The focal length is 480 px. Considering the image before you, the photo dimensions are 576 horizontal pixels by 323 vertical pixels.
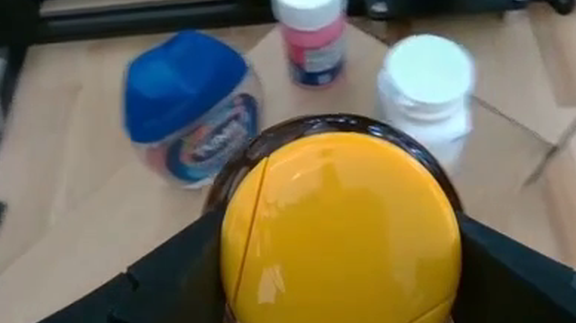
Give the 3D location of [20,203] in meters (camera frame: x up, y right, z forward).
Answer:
(-0.031, -0.200, 0.361)

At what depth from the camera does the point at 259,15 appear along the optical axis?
39.2 centimetres

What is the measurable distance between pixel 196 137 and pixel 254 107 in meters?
0.039

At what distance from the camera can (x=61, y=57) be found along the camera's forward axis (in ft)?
1.382

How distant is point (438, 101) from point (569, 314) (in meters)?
0.155

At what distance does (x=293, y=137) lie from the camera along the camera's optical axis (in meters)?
0.100

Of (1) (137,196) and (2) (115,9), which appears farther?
(2) (115,9)

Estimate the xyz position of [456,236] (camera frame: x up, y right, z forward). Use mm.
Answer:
(-14, 32, 92)

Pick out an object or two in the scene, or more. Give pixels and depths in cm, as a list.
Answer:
- amber bottle (340, 248): 8.8 cm

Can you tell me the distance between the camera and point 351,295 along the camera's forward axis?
0.087 meters

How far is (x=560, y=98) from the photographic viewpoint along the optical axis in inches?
13.57

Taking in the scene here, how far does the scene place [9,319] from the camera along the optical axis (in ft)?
0.910

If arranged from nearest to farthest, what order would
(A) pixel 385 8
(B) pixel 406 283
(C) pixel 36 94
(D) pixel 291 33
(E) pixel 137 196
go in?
(B) pixel 406 283
(D) pixel 291 33
(E) pixel 137 196
(A) pixel 385 8
(C) pixel 36 94

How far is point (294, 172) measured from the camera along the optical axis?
0.091 m

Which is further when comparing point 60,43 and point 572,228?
point 60,43

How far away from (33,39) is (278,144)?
1.342 feet

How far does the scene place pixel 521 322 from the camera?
7.4 cm

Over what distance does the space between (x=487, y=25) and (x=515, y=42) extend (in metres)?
0.025
